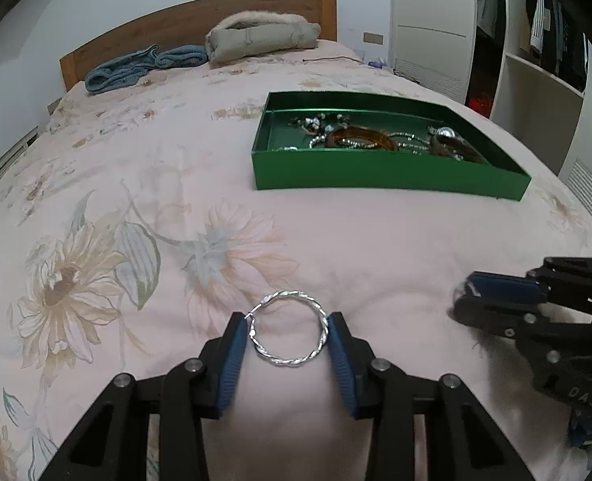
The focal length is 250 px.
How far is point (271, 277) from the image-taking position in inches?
5.25

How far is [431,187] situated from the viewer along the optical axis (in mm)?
193

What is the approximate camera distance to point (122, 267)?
135 millimetres

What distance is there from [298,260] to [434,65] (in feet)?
5.61

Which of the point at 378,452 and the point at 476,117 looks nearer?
the point at 378,452

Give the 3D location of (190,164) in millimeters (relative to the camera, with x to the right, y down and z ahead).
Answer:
(-106, -78, 225)

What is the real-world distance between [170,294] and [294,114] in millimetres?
304

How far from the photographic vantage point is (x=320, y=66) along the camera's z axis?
2.460 ft

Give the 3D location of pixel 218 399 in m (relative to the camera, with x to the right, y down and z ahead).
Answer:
(-0.025, 0.051, 0.064)

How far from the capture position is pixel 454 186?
19.2 centimetres

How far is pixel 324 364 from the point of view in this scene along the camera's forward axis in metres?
0.10

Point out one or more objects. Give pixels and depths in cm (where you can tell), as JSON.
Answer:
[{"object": "bed", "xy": [131, 163], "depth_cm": 24.4}, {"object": "twisted silver hoop", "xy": [289, 328]}]

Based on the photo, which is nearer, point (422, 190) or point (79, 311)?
point (79, 311)

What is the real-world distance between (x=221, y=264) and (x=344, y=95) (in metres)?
0.33

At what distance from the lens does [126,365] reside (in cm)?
9.3

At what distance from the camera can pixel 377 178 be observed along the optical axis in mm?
188

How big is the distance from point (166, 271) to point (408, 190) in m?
0.19

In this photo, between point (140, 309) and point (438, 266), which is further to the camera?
point (438, 266)
